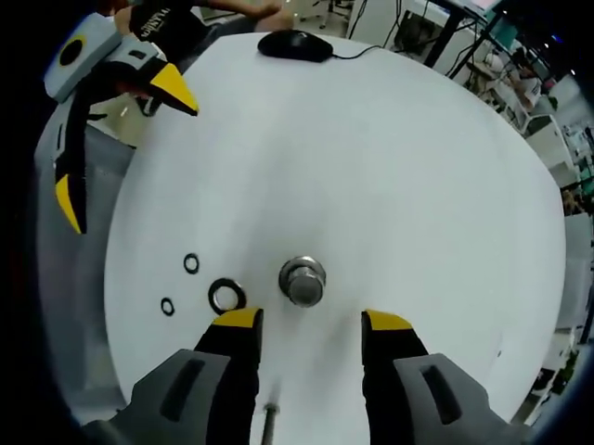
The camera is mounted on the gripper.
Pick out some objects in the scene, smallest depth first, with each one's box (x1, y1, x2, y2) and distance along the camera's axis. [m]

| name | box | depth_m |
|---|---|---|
| silver metal cylinder | [278, 256, 326, 308] | 0.094 |
| black rubber ring | [208, 278, 247, 315] | 0.154 |

